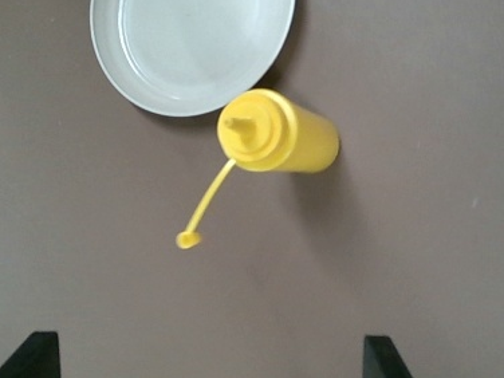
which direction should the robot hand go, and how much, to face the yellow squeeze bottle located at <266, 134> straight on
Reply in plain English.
2.1 centimetres right and 5.8 centimetres up to line up with the yellow squeeze bottle located at <266, 134>.

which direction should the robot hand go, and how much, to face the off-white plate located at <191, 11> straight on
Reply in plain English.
3.9 centimetres left and 15.5 centimetres up to line up with the off-white plate located at <191, 11>.

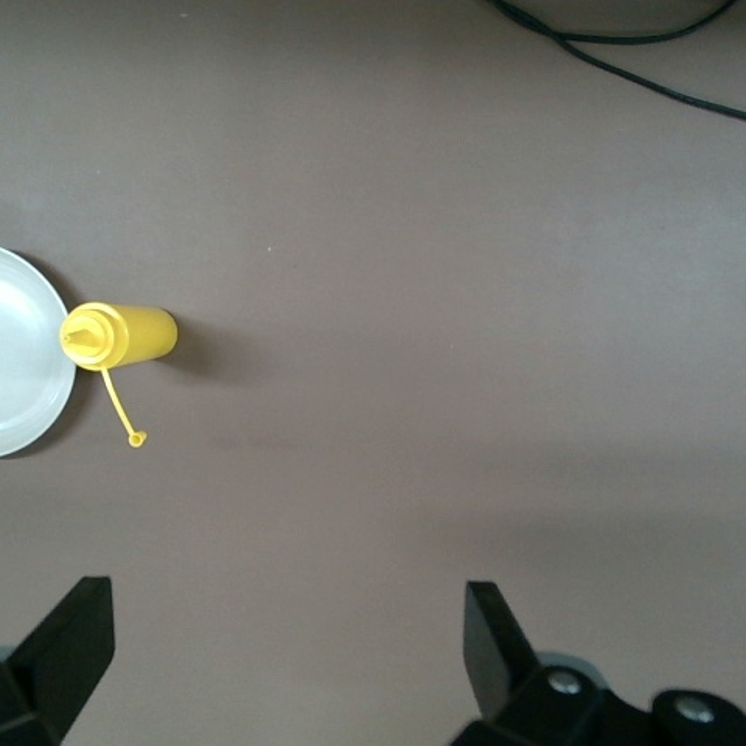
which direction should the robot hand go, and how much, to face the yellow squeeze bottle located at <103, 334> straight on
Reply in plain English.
14.3 centimetres left and 5.8 centimetres up to line up with the yellow squeeze bottle located at <103, 334>.

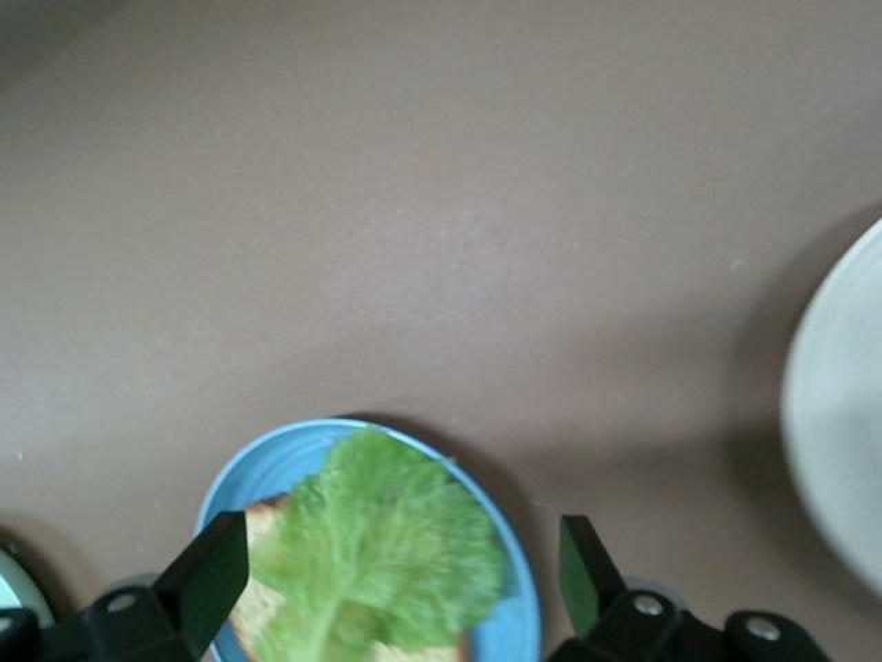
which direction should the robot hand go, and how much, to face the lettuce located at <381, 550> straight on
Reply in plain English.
1.9 centimetres left and 5.4 centimetres down to line up with the lettuce located at <381, 550>.

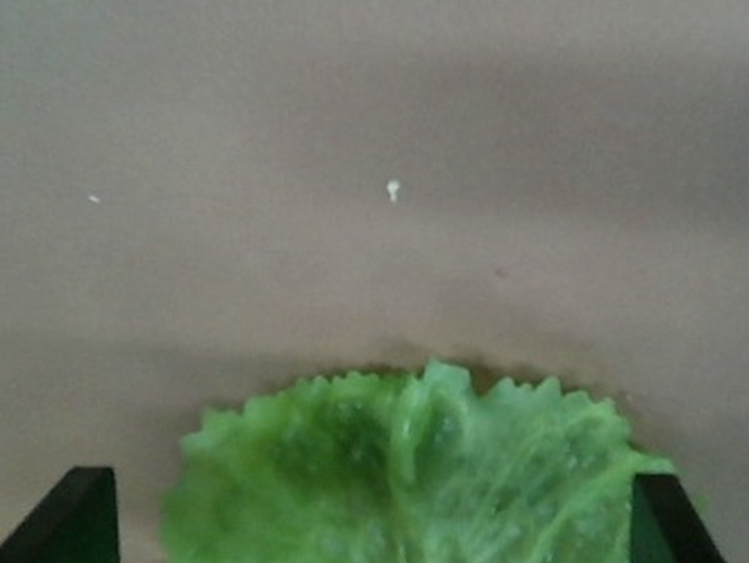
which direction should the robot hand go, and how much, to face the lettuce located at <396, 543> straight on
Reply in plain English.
0.2 centimetres right and 1.5 centimetres down to line up with the lettuce located at <396, 543>.

